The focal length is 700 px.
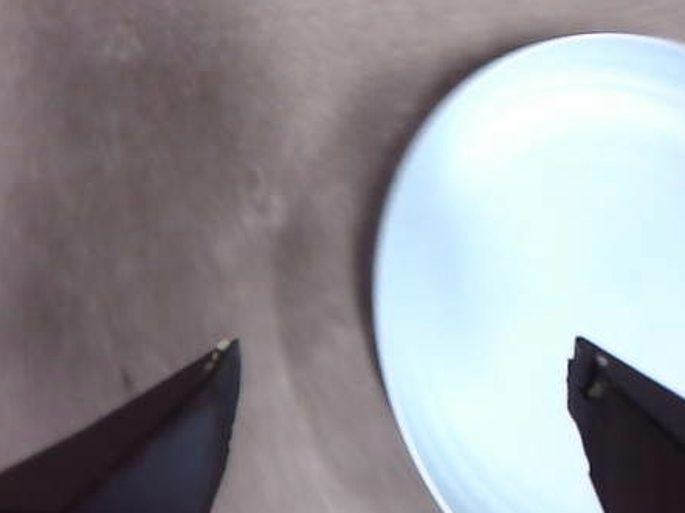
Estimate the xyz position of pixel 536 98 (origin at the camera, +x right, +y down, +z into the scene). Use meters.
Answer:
(0.073, -0.060, 0.258)

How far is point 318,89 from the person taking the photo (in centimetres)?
25.5

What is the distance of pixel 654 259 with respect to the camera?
0.844ft

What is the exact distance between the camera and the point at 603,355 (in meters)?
0.119

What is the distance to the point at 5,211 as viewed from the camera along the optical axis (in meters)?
0.230

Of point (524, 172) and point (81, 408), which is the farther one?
point (524, 172)

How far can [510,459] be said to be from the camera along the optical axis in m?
0.234

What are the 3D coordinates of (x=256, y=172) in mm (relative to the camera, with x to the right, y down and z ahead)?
(-29, -29, 245)

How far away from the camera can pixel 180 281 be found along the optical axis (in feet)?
0.767

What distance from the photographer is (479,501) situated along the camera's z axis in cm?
22.1

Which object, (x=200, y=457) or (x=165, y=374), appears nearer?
(x=200, y=457)

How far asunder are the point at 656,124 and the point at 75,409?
0.753 ft

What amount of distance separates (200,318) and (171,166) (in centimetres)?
5.2

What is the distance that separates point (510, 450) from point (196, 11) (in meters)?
0.188

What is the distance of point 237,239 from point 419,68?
0.094 metres

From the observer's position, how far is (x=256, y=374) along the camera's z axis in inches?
9.13

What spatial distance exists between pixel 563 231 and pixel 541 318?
34 millimetres

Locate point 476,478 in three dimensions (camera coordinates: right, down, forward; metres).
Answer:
(0.043, 0.071, 0.226)

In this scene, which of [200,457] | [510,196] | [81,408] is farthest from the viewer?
[510,196]

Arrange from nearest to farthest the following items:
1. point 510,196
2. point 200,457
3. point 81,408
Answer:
1. point 200,457
2. point 81,408
3. point 510,196

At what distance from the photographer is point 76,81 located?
0.793ft

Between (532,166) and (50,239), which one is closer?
(50,239)

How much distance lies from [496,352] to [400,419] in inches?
1.85
